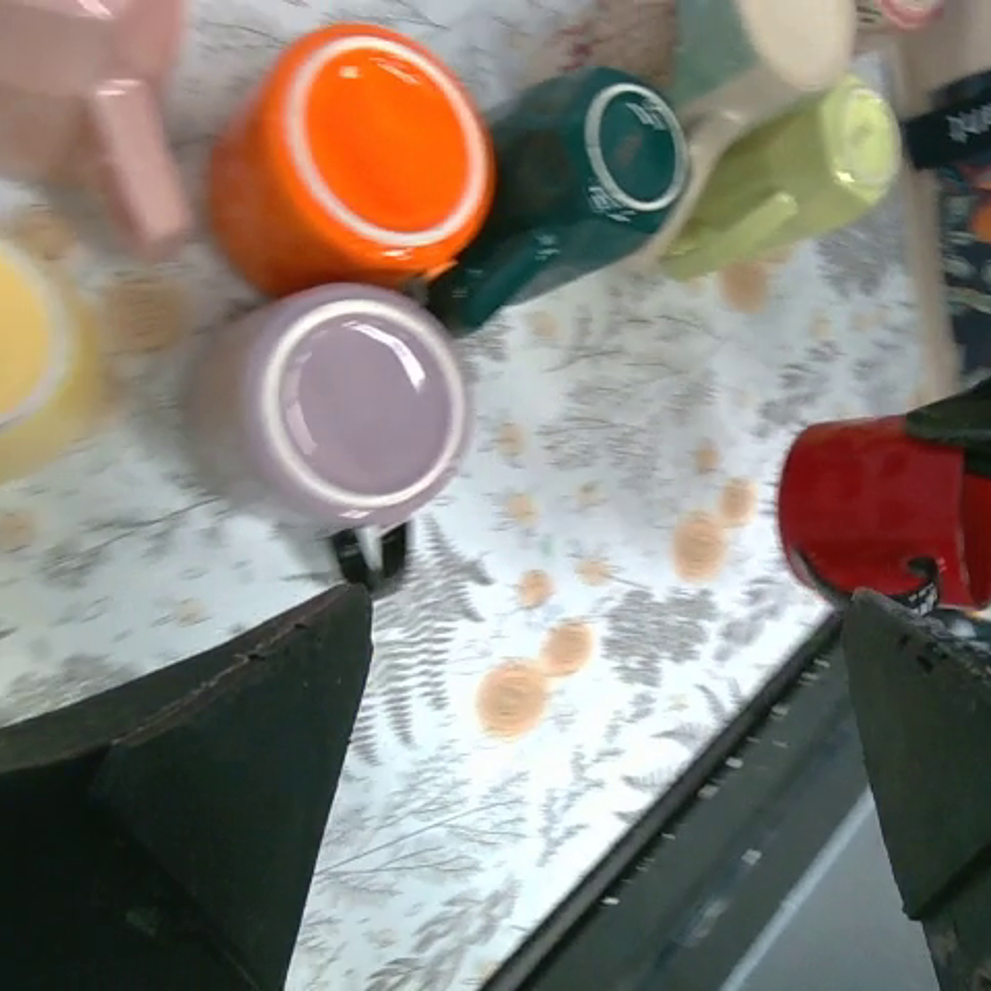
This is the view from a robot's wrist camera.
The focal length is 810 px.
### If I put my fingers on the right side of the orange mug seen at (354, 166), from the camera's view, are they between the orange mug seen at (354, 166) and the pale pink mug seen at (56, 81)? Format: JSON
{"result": "no"}

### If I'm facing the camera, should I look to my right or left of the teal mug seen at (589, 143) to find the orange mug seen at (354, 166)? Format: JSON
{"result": "right"}

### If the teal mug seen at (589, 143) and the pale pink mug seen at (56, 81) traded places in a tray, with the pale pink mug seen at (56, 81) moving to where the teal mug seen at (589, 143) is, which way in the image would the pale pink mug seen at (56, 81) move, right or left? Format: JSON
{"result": "right"}

